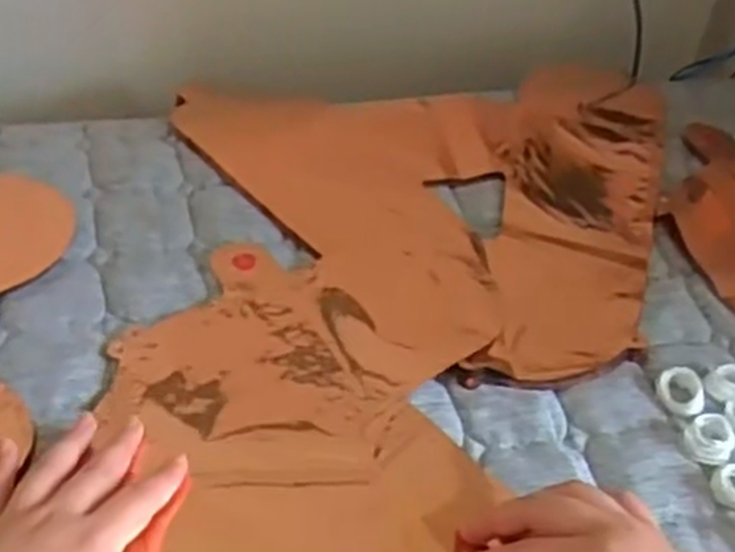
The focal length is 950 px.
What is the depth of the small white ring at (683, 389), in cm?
57.2
